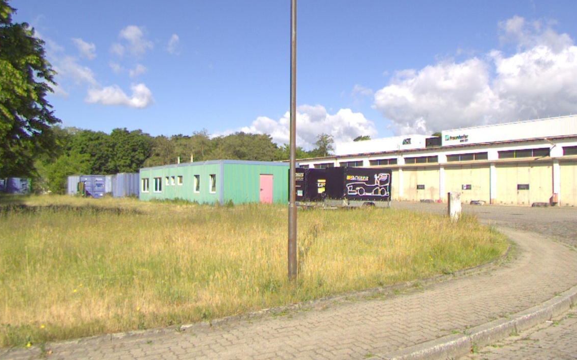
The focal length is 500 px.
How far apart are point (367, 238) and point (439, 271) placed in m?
2.62

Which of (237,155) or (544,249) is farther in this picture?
(237,155)

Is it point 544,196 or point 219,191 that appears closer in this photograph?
point 219,191

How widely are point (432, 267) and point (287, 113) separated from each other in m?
3.50

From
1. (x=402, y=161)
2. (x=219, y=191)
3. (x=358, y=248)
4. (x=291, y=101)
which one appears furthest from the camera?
(x=402, y=161)

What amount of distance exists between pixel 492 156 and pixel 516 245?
124ft

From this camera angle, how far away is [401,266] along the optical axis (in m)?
7.86

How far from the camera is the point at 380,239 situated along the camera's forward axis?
35.0 ft

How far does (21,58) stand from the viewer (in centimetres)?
1394

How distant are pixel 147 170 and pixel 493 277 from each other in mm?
37167

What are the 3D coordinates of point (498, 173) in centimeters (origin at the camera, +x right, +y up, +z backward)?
(1942, 56, -4693)

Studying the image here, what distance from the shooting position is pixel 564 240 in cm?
1363

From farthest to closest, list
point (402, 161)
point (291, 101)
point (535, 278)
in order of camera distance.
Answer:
point (402, 161), point (535, 278), point (291, 101)

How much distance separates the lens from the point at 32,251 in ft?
27.7

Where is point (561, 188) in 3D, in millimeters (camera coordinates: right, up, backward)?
(22479, -645, -41990)

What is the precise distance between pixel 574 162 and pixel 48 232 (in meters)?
41.6

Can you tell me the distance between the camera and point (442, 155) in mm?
52339

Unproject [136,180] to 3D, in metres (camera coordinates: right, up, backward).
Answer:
(-14.27, -0.04, -46.34)

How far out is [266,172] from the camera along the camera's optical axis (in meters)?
33.0

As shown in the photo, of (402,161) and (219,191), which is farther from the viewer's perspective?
(402,161)

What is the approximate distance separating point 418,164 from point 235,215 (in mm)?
42560

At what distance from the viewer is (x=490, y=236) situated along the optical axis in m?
12.0

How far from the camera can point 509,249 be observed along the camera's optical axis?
11133 mm
